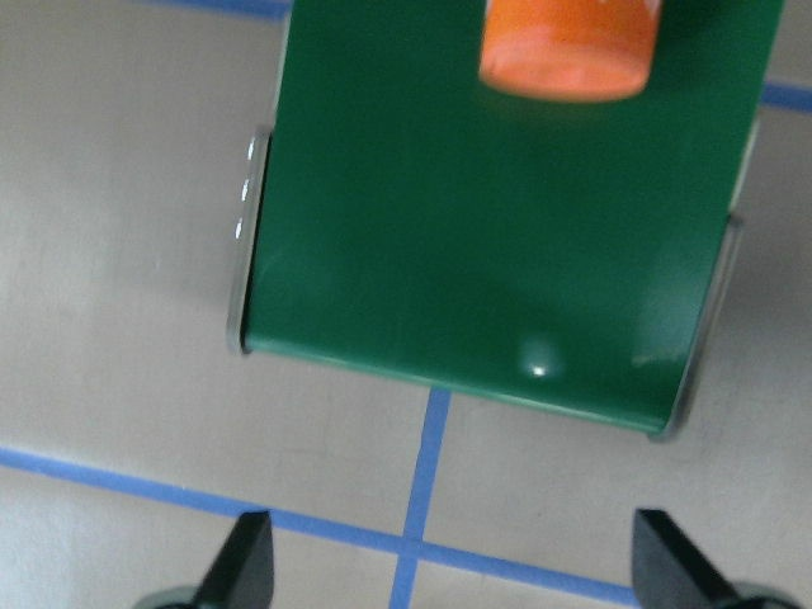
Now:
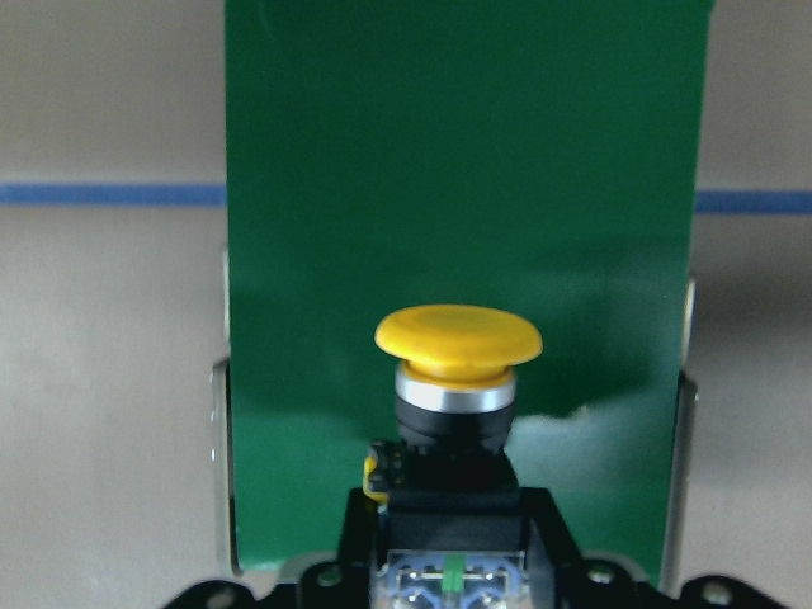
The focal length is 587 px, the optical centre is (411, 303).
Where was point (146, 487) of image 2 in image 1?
[146, 295]
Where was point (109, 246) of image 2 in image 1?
[154, 35]
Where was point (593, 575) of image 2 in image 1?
on the gripper
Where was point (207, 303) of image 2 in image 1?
[244, 112]
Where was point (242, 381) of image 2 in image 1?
[284, 142]
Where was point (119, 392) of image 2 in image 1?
[137, 191]
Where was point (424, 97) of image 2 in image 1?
out of view
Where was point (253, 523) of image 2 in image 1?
[266, 296]
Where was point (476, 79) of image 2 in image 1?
out of view
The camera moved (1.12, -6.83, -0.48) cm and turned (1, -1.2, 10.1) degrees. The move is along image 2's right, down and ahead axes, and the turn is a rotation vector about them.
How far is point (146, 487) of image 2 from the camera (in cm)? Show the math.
Match in image 1: (146, 295)
Lens distortion: small
Corrected for the turn = (146, 295) rotated by (-1, 1.2, -10.1) degrees = (164, 350)
Shift in y = 350 - 487 = -137 px
Pixels from centre = 350 - 303 = 47 px
Depth = (focal length * move down - pixels from centre * move ahead) / shift = (587 * (-6.83) - 47 * (-0.48)) / (-137) = (-4009.21 - (-22.56)) / (-137) = -3986.65 / (-137) = 29.1 cm
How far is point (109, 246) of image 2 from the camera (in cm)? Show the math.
Match in image 1: (154, 35)
Lens distortion: small
Corrected for the turn = (154, 35) rotated by (-1, 1.2, -10.1) degrees = (129, 97)
Shift in y = 97 - 246 = -149 px
Pixels from centre = 97 - 303 = -206 px
Depth = (focal length * move down - pixels from centre * move ahead) / shift = (587 * (-6.83) - (-206) * (-0.48)) / (-149) = (-4009.21 - 98.88) / (-149) = -4108.09 / (-149) = 27.6 cm
